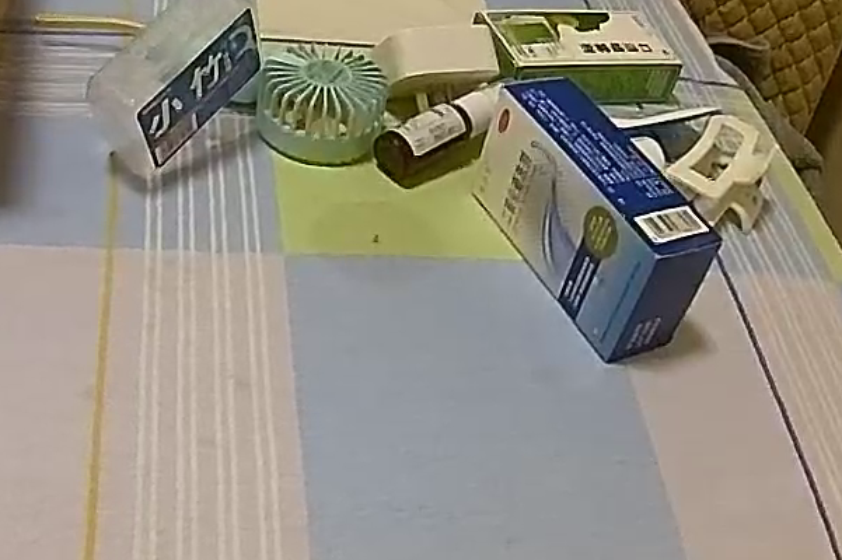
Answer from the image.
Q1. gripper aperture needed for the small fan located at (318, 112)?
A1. 0.061 meters

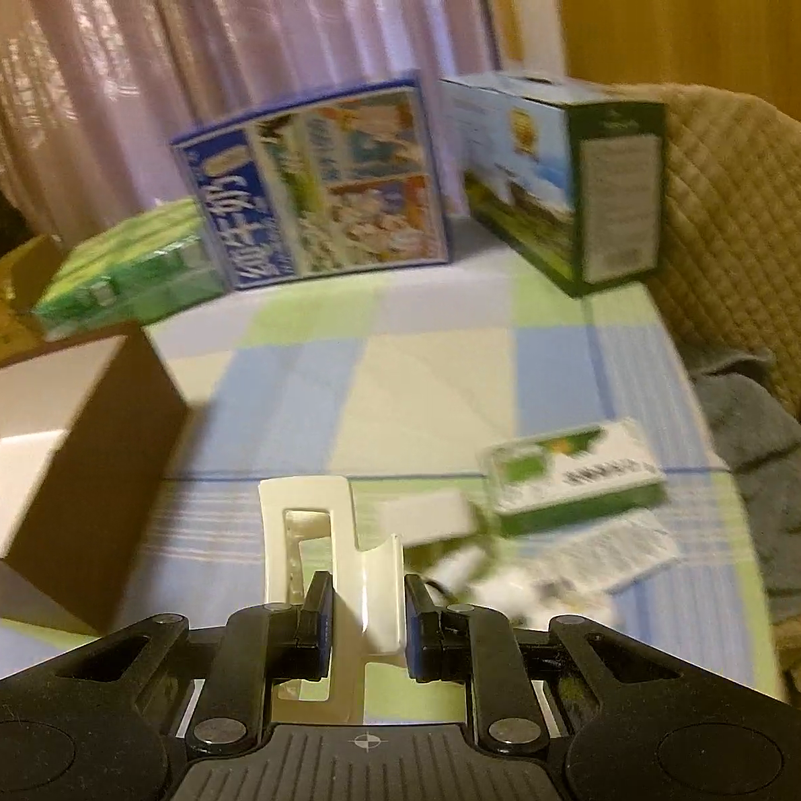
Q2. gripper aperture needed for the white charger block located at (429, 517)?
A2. 0.029 meters

